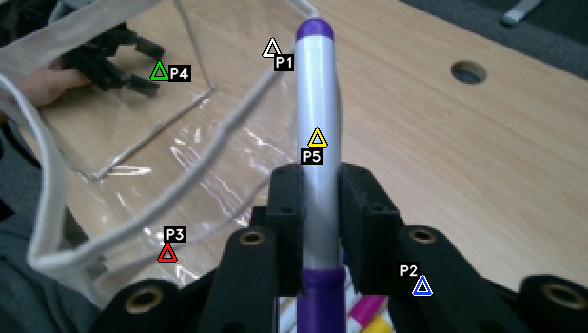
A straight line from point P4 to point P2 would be 52 cm long.
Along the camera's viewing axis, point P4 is 48 cm out.
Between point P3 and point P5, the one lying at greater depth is point P3.
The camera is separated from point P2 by 6 cm.
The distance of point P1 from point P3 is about 35 cm.
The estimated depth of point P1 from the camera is 49 cm.
